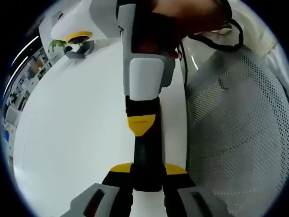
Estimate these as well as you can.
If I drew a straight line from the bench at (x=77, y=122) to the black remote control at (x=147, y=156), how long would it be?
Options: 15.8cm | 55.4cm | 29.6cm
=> 15.8cm
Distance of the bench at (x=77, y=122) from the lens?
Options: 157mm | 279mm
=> 157mm
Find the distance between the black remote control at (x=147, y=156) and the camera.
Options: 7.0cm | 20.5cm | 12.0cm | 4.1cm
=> 12.0cm
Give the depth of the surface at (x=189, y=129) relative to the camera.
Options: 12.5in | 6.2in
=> 6.2in
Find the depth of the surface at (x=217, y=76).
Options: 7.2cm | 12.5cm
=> 12.5cm
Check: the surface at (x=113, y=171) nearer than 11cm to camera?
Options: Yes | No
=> Yes
